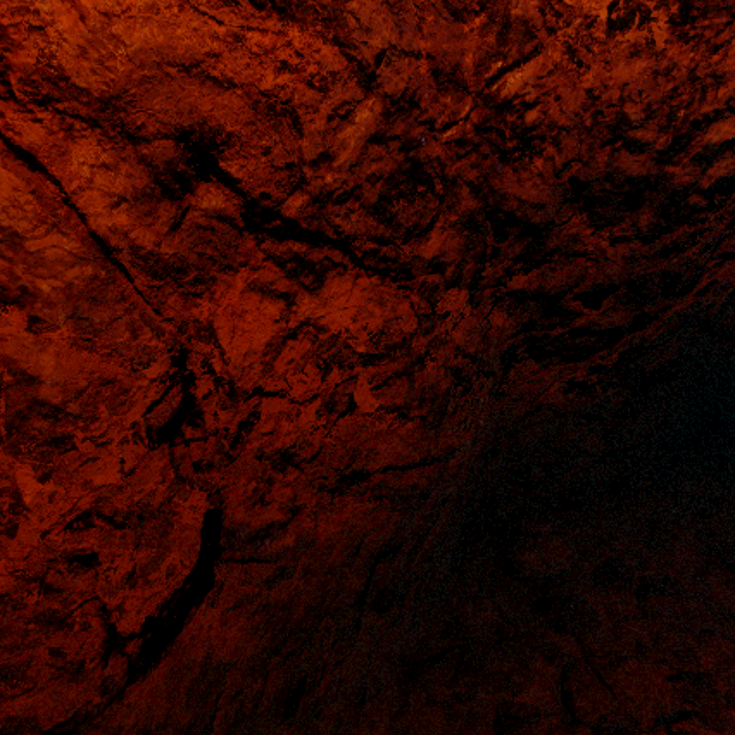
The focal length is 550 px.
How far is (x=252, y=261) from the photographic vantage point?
142 cm

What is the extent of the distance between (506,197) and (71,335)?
1428 millimetres

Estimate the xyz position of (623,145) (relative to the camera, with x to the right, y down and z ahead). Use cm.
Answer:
(87, -76, 200)

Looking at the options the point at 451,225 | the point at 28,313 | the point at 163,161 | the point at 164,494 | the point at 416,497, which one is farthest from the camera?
the point at 416,497

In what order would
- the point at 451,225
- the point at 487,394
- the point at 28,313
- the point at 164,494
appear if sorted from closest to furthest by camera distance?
the point at 28,313 < the point at 164,494 < the point at 451,225 < the point at 487,394

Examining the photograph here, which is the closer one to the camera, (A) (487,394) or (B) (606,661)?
(B) (606,661)

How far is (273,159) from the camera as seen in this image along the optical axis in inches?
53.4

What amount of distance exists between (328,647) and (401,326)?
1.08 metres

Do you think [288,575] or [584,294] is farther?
[584,294]

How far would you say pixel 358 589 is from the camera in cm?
187

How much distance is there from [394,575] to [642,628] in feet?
3.23

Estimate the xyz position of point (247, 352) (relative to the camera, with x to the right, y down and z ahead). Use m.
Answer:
(-0.33, -0.04, 1.47)

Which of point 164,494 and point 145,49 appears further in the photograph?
point 164,494

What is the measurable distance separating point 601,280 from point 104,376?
6.27ft

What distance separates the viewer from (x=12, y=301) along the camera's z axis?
3.31ft

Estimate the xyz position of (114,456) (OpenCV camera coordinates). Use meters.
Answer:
(-0.57, 0.20, 1.19)

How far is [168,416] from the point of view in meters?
1.29

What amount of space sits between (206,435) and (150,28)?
90 cm

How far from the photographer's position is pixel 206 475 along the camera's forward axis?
139cm

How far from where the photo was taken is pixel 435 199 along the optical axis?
1.77m

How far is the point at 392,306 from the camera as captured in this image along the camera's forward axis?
1.76m

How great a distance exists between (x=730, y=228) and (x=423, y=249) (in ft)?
4.83

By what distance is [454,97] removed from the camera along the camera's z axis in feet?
5.42
